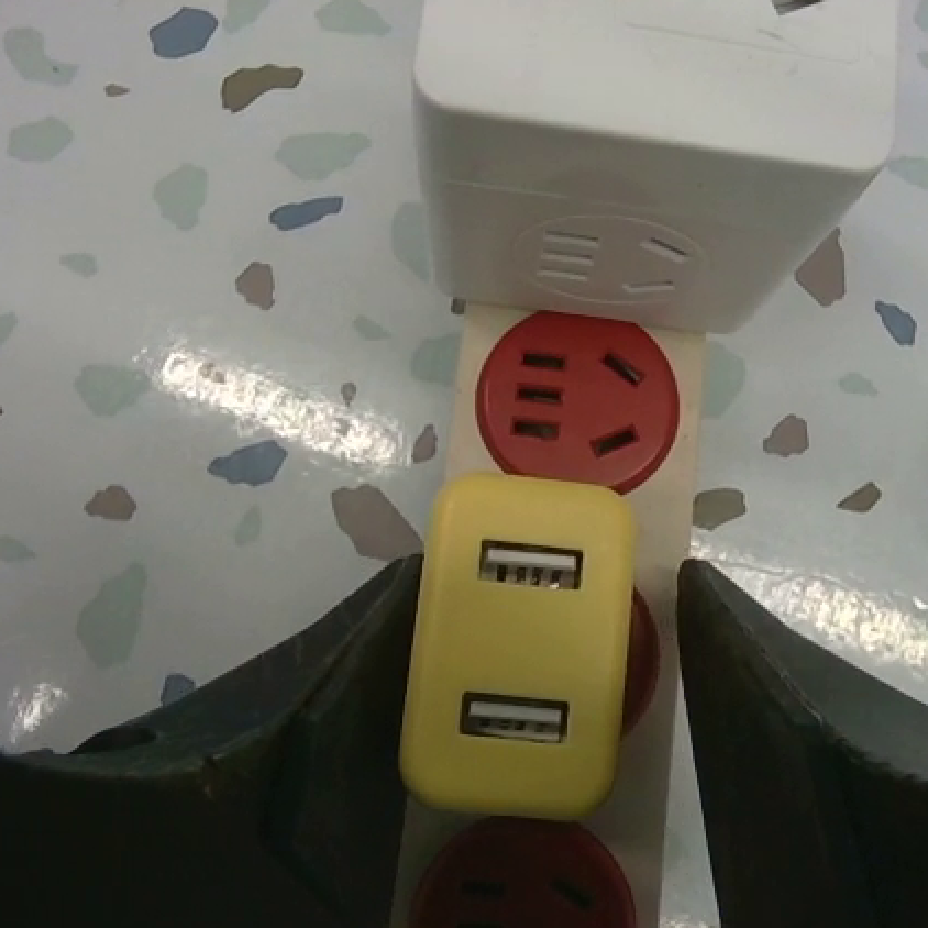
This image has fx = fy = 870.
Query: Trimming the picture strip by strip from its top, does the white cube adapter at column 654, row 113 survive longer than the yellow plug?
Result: No.
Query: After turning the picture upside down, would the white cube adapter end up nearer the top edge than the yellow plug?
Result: No.
